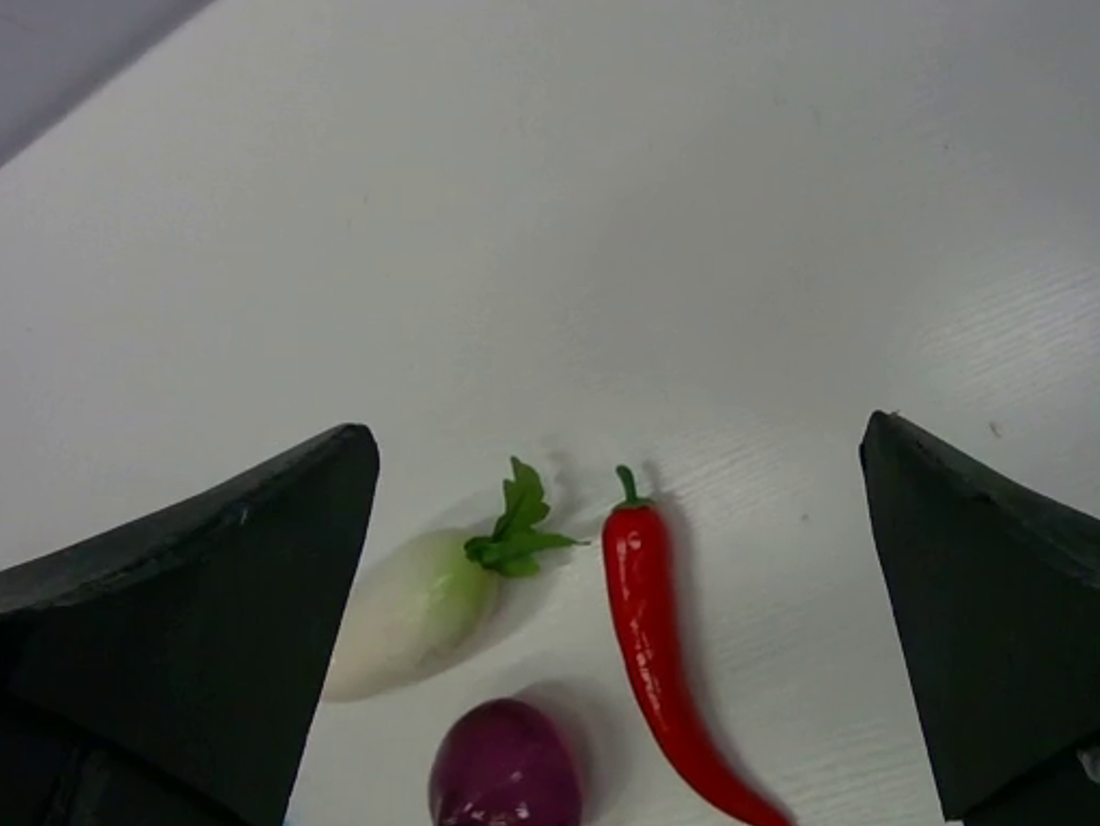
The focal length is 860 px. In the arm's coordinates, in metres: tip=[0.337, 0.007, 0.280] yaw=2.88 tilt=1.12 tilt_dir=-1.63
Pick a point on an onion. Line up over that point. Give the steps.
Onion: pixel (505, 786)
Where the gripper would land: (854, 479)
Error right in the picture ≈ -0.147 m
Error up in the picture ≈ -0.128 m
Picture right, in the arm's axes = (cos(yaw), sin(yaw)) = (cos(2.88), sin(2.88)) = (-0.966, 0.259)
Picture up, in the arm's axes = (-sin(yaw), cos(yaw)) = (-0.259, -0.966)
Move = error right * picture right + error up * picture up = -0.147 * (-0.966, 0.259) + (-0.128) * (-0.259, -0.966) = (0.175, 0.086) m
Target = tip + move = (0.337, 0.007) + (0.175, 0.086) = (0.512, 0.093) m
Distance to move = sqrt(0.175^2 + 0.086^2) = 0.195 m
Lined up before the move (within 0.02 m)? 0.195 >= 0.02, so no
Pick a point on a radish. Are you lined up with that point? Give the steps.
Radish: pixel (415, 609)
Where the gripper would land: (854, 479)
Error right in the picture ≈ -0.195 m
Error up in the picture ≈ -0.056 m
Picture right, in the arm's axes = (cos(yaw), sin(yaw)) = (cos(2.88), sin(2.88)) = (-0.966, 0.259)
Picture up, in the arm's axes = (-sin(yaw), cos(yaw)) = (-0.259, -0.966)
Move = error right * picture right + error up * picture up = -0.195 * (-0.966, 0.259) + (-0.056) * (-0.259, -0.966) = (0.203, 0.004) m
Target = tip + move = (0.337, 0.007) + (0.203, 0.004) = (0.540, 0.011) m
Distance to move = sqrt(0.203^2 + 0.004^2) = 0.203 m
Lined up (within 0.02 m)? 0.203 >= 0.02, so no
